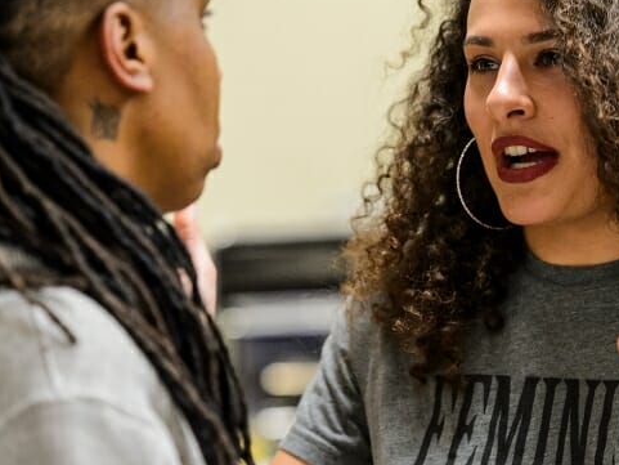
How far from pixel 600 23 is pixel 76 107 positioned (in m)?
0.66

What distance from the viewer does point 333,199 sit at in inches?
163

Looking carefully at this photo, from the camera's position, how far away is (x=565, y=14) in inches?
61.3

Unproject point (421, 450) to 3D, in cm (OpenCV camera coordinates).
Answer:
(12, 23, 163)

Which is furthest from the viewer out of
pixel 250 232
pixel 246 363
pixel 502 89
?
pixel 250 232

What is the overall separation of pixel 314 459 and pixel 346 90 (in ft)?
8.12

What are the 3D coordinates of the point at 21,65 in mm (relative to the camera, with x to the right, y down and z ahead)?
(-198, -115, 1090)

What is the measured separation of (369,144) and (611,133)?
265 cm

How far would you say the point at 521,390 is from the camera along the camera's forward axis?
1604 mm

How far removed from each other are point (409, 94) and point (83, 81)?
0.83m

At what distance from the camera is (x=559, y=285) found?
164 cm

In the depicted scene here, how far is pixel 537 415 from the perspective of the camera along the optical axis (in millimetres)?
1578

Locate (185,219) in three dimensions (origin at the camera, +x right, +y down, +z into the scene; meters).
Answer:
(-0.13, -0.01, 1.66)

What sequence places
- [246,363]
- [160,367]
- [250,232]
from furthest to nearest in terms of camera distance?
1. [250,232]
2. [246,363]
3. [160,367]

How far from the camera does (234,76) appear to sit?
12.8ft

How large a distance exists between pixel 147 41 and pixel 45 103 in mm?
95

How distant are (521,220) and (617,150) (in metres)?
0.13

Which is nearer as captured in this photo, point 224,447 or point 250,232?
point 224,447

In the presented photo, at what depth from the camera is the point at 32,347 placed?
948 millimetres

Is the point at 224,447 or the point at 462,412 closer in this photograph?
the point at 224,447

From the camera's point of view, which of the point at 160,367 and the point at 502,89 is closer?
the point at 160,367

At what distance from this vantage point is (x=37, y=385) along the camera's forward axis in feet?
3.07

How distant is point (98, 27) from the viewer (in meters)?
1.10
